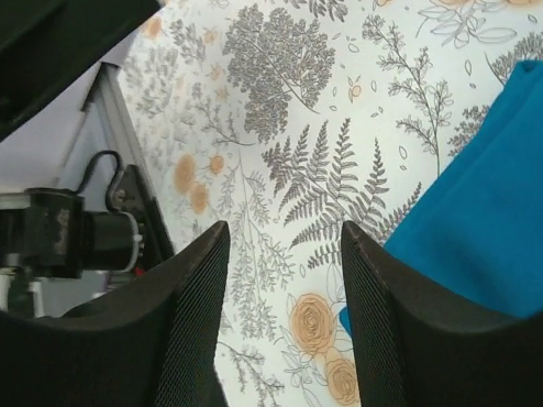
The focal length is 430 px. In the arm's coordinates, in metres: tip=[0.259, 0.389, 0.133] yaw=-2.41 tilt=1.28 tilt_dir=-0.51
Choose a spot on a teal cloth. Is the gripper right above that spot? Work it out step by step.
Teal cloth: pixel (525, 226)
Going straight down, the gripper lands at: (419, 247)
Error right in the image ~ 0.045 m
Error up in the image ~ 0.007 m
Image right, in the arm's axes = (cos(yaw), sin(yaw)) = (cos(-2.41), sin(-2.41)) = (-0.744, -0.668)
Image up, in the arm's axes = (-sin(yaw), cos(yaw)) = (0.668, -0.744)
Move = error right * image right + error up * image up = 0.045 * (-0.744, -0.668) + 0.007 * (0.668, -0.744) = (-0.029, -0.035) m
Goal = tip + move = (0.259, 0.389) + (-0.029, -0.035) = (0.230, 0.354) m
Length of the move = sqrt((-0.029)**2 + (-0.035)**2) = 0.045 m
Lined up (within 0.02 m)? 0.045 >= 0.02, so no
